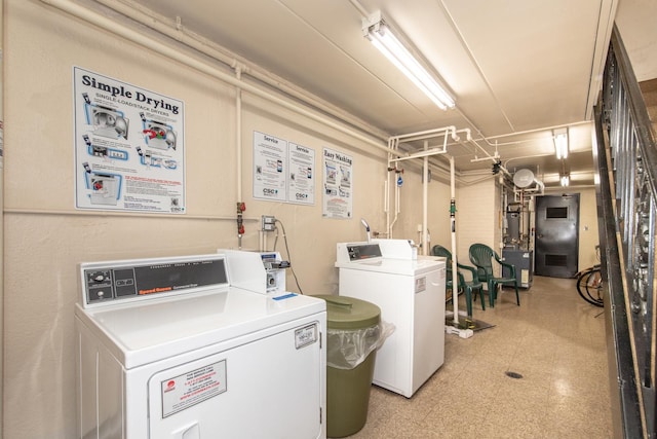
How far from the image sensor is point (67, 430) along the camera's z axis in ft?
4.63

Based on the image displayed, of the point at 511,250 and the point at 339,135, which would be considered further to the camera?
the point at 511,250

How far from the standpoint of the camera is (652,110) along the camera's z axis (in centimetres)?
237

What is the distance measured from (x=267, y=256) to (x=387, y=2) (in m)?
1.50

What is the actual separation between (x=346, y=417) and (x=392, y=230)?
2450 mm

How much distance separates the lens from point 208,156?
6.45 ft

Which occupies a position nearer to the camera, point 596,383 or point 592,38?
point 592,38

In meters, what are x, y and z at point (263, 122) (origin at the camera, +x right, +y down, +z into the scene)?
(-0.49, -0.73, 2.30)

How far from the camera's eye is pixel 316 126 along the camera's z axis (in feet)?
9.12

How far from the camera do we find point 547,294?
571 cm

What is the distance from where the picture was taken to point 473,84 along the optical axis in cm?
259

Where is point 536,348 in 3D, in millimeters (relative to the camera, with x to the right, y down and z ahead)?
(2166, 1337, 3174)

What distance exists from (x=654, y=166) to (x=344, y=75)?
193 centimetres

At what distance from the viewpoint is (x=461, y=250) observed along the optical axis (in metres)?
6.24

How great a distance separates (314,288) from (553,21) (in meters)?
2.48

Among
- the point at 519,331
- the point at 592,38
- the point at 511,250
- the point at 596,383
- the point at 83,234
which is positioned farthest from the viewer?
the point at 511,250

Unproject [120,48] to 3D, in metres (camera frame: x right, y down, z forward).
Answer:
(-1.08, -0.89, 1.59)

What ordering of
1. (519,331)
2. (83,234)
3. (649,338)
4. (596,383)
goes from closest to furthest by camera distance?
(649,338) < (83,234) < (596,383) < (519,331)

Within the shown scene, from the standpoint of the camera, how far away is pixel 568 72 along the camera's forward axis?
2363 millimetres

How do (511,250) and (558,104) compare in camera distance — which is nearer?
(558,104)

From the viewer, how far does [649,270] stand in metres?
1.14

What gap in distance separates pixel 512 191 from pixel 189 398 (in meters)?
7.93

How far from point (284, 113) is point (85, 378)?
2.04 meters
